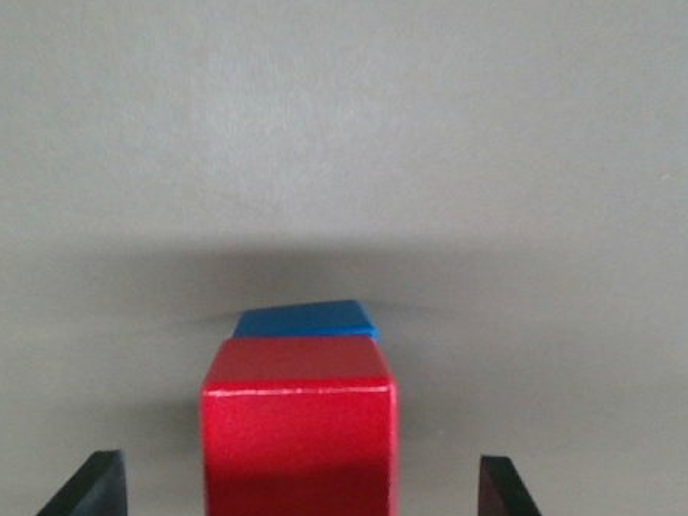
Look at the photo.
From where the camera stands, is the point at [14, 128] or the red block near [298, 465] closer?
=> The red block near [298, 465], by the look of it.
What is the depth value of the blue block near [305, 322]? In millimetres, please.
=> Depth: 216 mm.
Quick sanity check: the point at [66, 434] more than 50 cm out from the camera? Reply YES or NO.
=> NO
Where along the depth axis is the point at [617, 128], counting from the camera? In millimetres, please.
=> That's 248 mm.
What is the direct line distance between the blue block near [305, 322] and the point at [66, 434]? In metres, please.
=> Approximately 0.114 m.
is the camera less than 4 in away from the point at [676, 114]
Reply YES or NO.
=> NO
